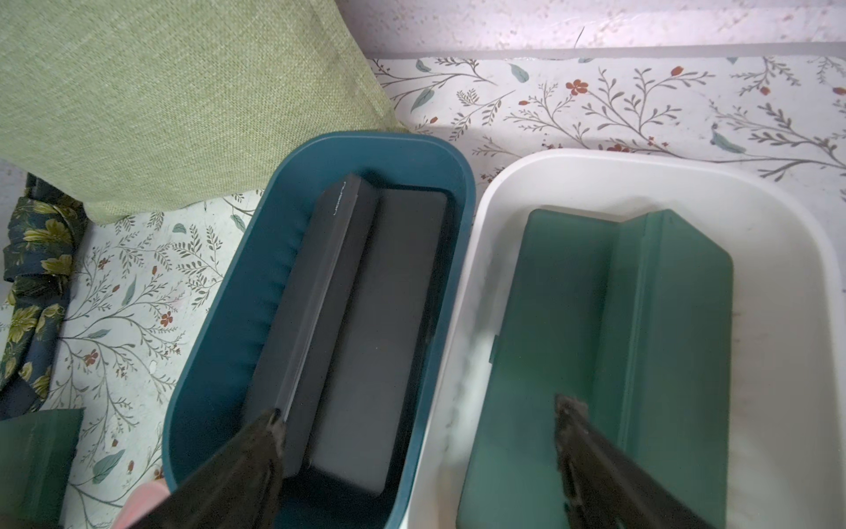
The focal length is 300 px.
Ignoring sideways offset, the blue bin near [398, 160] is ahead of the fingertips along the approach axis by 0.180 meters.
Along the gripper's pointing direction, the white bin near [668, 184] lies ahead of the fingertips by 0.115 meters.
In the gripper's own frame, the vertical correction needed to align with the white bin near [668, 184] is 0.046 meters up.
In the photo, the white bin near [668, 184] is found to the right of the gripper.
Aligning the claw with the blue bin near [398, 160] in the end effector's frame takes 0.019 meters left and 0.048 meters up.
